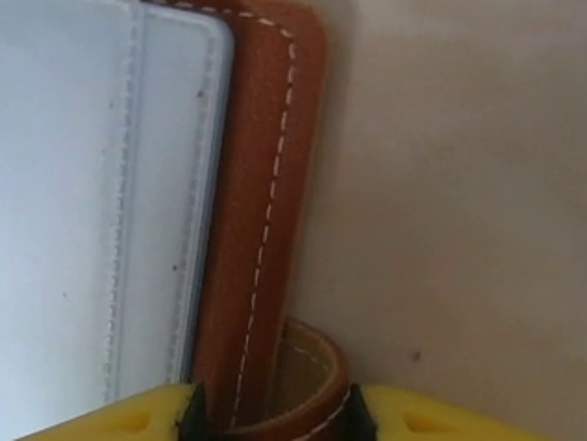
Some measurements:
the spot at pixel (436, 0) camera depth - 8 cm
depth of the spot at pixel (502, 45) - 8 cm
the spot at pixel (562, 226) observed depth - 9 cm
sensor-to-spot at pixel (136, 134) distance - 9 cm
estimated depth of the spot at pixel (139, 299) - 9 cm
